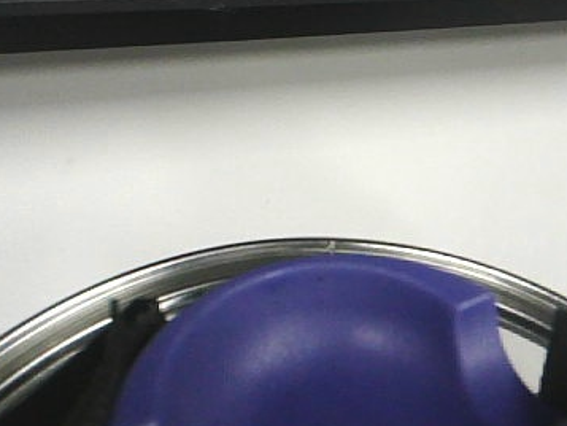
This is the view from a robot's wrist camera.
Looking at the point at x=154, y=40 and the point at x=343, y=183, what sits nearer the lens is the point at x=154, y=40.
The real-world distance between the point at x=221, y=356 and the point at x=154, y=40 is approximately 25.4 cm.
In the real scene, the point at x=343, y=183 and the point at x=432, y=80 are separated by 8.2 cm, point to point.
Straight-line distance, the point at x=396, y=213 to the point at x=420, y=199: 1.8 cm.
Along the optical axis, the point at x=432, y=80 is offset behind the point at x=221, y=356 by 35.6 cm.
